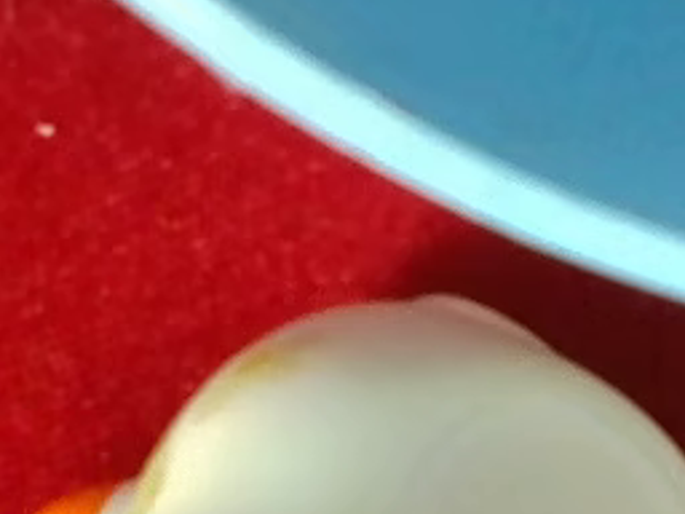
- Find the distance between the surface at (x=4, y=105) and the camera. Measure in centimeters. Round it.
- About 12 cm.
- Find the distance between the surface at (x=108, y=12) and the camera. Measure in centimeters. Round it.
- About 12 cm.
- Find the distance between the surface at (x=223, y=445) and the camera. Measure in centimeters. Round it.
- About 9 cm.
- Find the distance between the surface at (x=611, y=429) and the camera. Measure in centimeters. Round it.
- About 10 cm.
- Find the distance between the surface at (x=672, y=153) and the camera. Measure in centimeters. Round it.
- About 6 cm.
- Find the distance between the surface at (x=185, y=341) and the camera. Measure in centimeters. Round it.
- About 12 cm.
